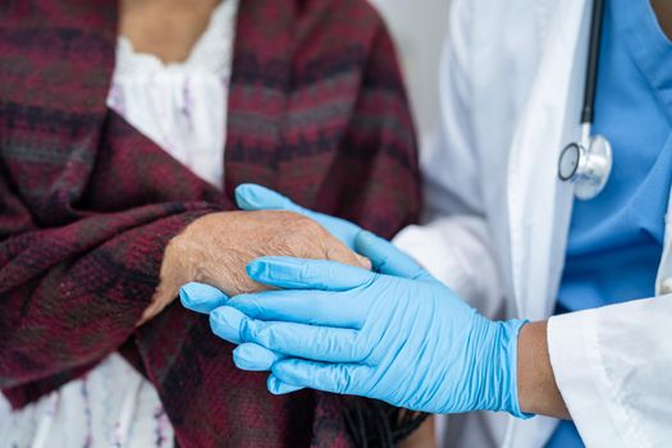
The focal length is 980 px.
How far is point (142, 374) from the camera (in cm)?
73.2
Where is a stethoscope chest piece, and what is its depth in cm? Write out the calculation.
Pixel: (586, 167)
Edge pixels: (576, 196), (598, 136)
Span in pixels = sqrt((598 - 576)^2 + (196 - 136)^2) = 64 px
Real span: about 4.6 cm
Depth = focal length * real span / span in pixels = 980 * 4.6 / 64 = 70.4 cm
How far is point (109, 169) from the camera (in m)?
0.75
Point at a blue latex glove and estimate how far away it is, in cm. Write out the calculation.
Pixel: (374, 334)
Edge pixels: (215, 309), (515, 368)
Span in pixels = sqrt((515 - 215)^2 + (368 - 309)^2) = 306 px
Real span: about 19.8 cm
Depth = focal length * real span / span in pixels = 980 * 19.8 / 306 = 63.4 cm
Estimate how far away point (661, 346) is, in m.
0.60
